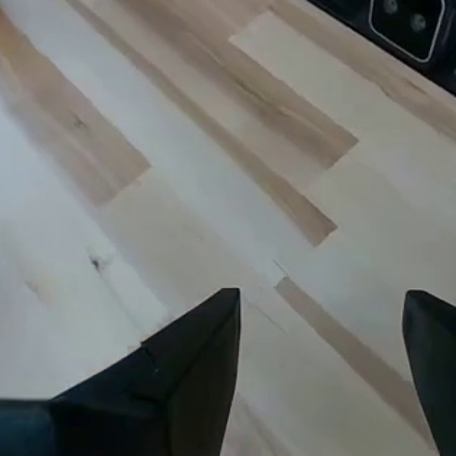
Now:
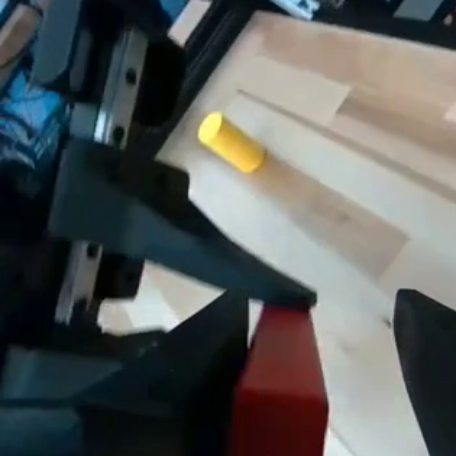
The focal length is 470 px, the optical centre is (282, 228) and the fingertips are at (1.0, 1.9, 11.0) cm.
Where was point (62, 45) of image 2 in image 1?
out of view
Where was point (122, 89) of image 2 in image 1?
out of view
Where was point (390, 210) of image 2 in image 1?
[136, 128]
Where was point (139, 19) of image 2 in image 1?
out of view
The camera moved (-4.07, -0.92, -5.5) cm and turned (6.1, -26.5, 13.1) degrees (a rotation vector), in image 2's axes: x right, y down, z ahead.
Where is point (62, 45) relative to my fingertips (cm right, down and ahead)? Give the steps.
Same point in image 1: out of view, so can't triangulate
Depth ≈ 13.6 cm
Right of the camera = (x - centre x) * depth / focal length = (62 - 282) * 13.6 / 470 = -6.4 cm
Down from the camera = (y - centre y) * depth / focal length = (45 - 228) * 13.6 / 470 = -5.3 cm
From the fingertips = (right, down, depth) - fingertips = (-6.4, -5.3, 13.6) - (1.0, 1.9, 11.0) = (-7.4, -7.2, 2.6) cm
Would closing now pinch that exact spot? no
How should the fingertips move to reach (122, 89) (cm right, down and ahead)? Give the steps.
Same point in image 1: out of view, so can't triangulate
Depth ≈ 15.9 cm
Right of the camera = (x - centre x) * depth / focal length = (122 - 282) * 15.9 / 470 = -5.4 cm
Down from the camera = (y - centre y) * depth / focal length = (89 - 228) * 15.9 / 470 = -4.7 cm
From the fingertips = (right, down, depth) - fingertips = (-5.4, -4.7, 15.9) - (1.0, 1.9, 11.0) = (-6.4, -6.6, 4.9) cm
Would closing now pinch that exact spot? no
